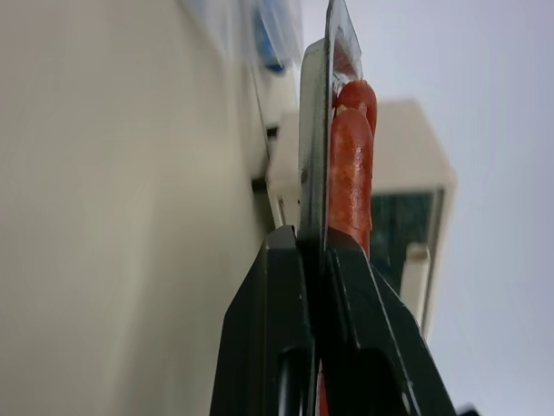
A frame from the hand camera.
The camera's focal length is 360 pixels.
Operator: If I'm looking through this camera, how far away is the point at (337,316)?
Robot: 2.4 inches.
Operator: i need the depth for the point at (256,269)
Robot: 2.7 inches.
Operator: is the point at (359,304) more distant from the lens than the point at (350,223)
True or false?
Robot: False.
